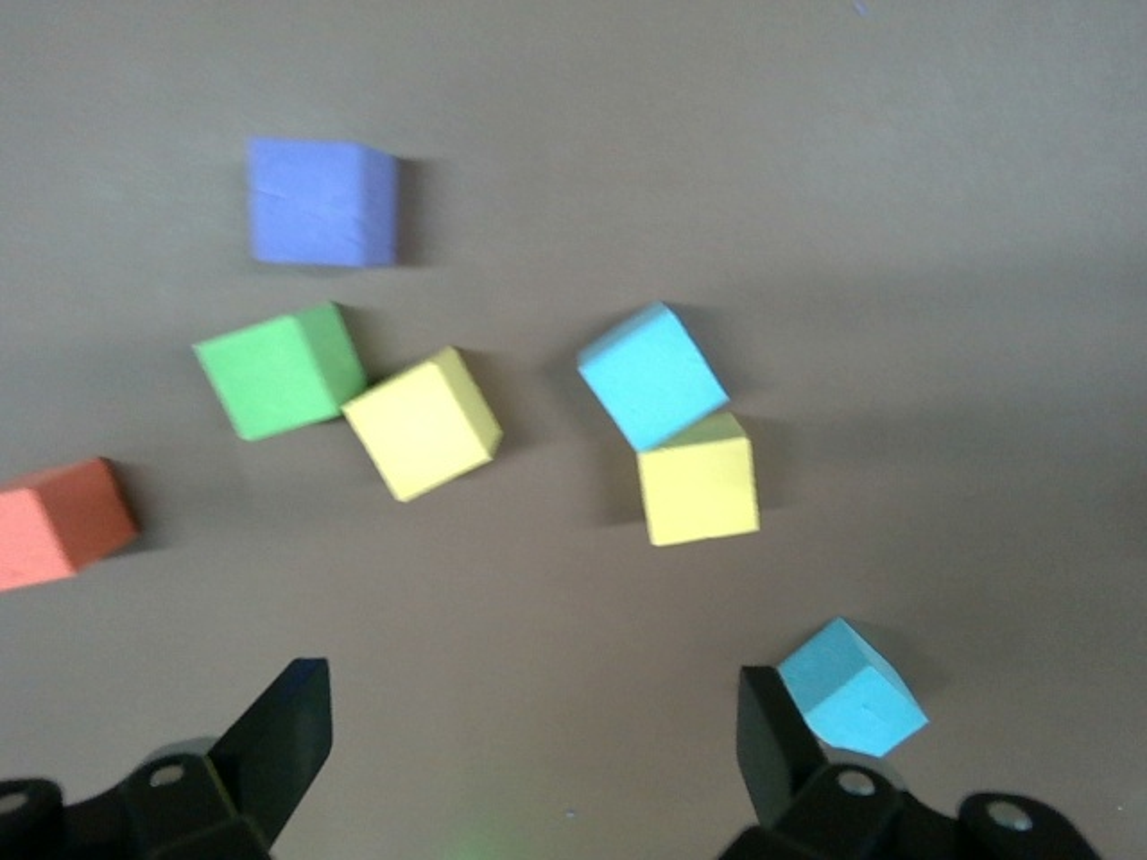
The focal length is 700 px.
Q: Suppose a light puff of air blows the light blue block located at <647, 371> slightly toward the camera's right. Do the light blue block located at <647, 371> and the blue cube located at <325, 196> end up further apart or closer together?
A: further apart
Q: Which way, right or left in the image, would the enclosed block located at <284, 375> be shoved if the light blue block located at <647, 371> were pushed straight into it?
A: left
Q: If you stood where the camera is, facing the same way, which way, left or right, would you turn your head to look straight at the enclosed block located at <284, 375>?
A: left
